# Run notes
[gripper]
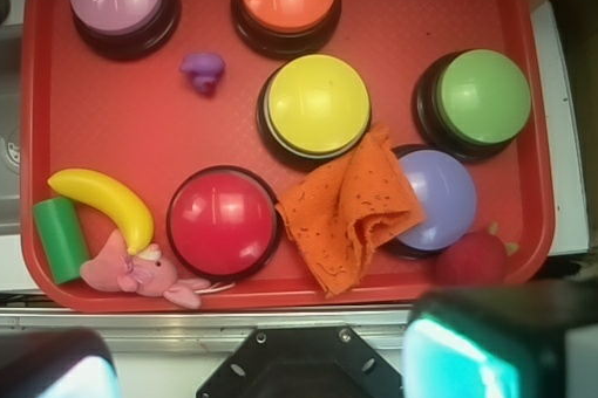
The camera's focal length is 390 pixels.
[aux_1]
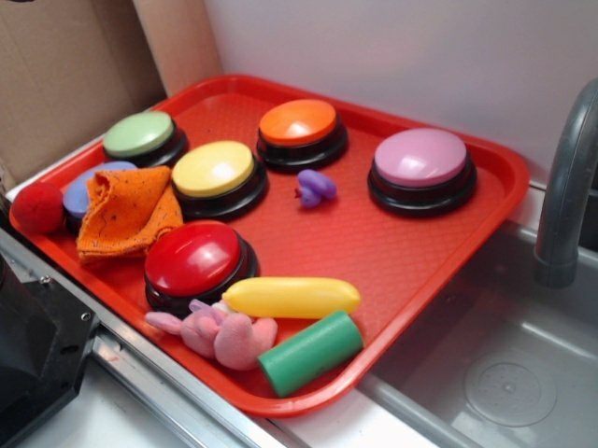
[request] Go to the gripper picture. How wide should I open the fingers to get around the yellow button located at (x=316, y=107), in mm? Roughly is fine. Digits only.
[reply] 76
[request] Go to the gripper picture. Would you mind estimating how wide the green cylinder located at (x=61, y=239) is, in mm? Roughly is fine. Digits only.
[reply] 29
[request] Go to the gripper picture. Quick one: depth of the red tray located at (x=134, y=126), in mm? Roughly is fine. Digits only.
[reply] 301
